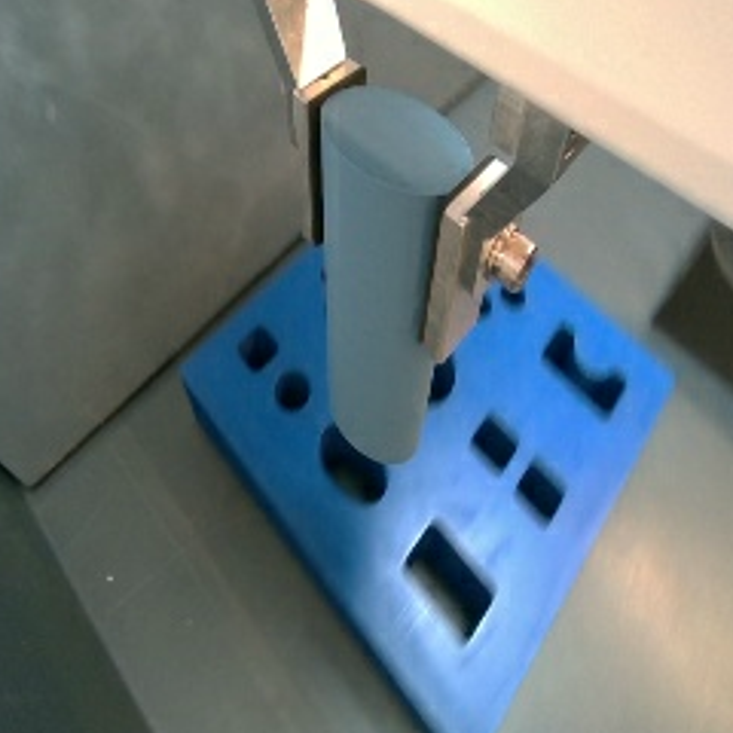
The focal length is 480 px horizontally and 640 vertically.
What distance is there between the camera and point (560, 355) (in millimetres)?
343

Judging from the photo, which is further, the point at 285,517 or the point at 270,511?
the point at 270,511

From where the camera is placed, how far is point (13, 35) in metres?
0.279

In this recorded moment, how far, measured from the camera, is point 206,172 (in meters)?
0.352

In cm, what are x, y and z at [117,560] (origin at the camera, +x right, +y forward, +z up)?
(-15.5, 29.2, -9.1)

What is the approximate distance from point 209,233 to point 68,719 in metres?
0.245

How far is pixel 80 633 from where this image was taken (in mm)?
262

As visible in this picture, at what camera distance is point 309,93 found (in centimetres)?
12.2

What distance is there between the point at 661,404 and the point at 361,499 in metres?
0.197

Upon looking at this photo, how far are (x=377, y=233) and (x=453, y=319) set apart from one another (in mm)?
27

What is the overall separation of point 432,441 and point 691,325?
240mm

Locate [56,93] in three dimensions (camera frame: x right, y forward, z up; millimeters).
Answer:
(-195, 293, 129)

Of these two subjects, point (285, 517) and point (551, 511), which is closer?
point (285, 517)

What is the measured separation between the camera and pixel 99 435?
32.6cm

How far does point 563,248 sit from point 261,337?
27.5 cm

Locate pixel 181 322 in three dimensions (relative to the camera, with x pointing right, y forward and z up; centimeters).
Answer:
(-13.8, 35.2, 2.5)

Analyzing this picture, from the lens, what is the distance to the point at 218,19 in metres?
0.348

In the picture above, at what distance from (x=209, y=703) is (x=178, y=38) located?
0.327 meters

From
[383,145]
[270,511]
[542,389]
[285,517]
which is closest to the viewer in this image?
[383,145]

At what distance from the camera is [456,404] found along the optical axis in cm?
29.7

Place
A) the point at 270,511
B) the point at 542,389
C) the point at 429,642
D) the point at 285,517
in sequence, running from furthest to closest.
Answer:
the point at 542,389 > the point at 270,511 > the point at 285,517 > the point at 429,642

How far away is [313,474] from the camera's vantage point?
0.272 meters

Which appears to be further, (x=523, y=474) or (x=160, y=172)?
(x=160, y=172)
